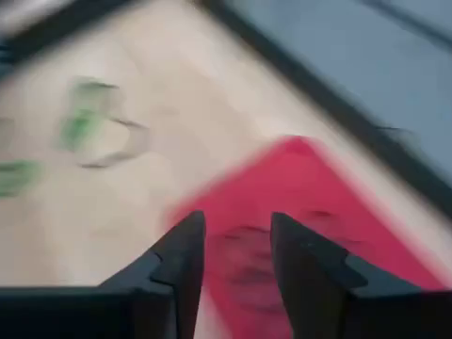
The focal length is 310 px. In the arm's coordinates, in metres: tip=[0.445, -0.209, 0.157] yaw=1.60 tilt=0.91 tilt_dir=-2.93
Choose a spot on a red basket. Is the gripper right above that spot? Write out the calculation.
Red basket: at (323, 193)
Spot straight below the gripper: (268, 292)
Gap right in the picture ≈ 0.053 m
Gap up in the picture ≈ 0.074 m
Picture right, in the arm's axes = (cos(yaw), sin(yaw)) = (cos(1.60), sin(1.60)) = (-0.029, 1.000)
Picture up, in the arm's axes = (-sin(yaw), cos(yaw)) = (-1.000, -0.029)
Move = gap right × picture right + gap up × picture up = 0.053 × (-0.029, 1.000) + 0.074 × (-1.000, -0.029) = (-0.076, 0.051) m
Goal = tip + move = (0.445, -0.209) + (-0.076, 0.051) = (0.369, -0.158) m
Distance to move = √((-0.076)² + 0.051²) = 0.092 m
Lined up (within 0.02 m)? 0.092 ≥ 0.02, so no
